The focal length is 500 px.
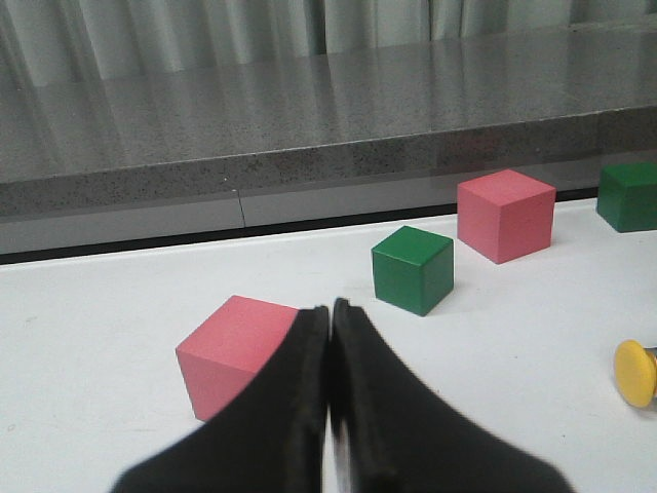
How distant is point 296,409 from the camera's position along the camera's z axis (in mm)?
75

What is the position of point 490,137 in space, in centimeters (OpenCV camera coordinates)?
(16.3, -8.8, 51.1)

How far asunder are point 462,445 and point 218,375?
10.08 inches

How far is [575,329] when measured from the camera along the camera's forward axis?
14.74 inches

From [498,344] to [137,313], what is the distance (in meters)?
0.311

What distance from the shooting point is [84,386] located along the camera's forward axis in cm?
38.1

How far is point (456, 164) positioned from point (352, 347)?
17.93 inches

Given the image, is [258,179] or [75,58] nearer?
[258,179]

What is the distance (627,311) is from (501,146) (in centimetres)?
20.3

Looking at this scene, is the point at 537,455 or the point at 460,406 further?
the point at 460,406

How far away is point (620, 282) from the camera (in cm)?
41.4

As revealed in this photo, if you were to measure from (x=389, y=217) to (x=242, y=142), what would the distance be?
0.183m

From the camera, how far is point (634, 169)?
482 mm

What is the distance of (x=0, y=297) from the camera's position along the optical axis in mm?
510

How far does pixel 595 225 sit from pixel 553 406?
243mm

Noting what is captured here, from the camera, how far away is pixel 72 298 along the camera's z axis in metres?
0.494

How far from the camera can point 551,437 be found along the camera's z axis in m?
0.299

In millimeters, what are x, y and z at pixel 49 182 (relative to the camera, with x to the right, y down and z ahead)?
(-287, -43, 521)

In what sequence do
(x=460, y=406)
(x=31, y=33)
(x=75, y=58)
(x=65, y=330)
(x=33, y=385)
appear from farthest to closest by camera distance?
(x=75, y=58)
(x=31, y=33)
(x=65, y=330)
(x=33, y=385)
(x=460, y=406)

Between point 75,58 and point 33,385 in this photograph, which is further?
point 75,58

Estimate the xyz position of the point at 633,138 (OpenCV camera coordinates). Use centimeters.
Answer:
(31.0, -8.7, 51.6)

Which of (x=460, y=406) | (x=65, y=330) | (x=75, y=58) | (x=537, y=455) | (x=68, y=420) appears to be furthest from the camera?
(x=75, y=58)

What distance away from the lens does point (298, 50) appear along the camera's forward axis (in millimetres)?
1123
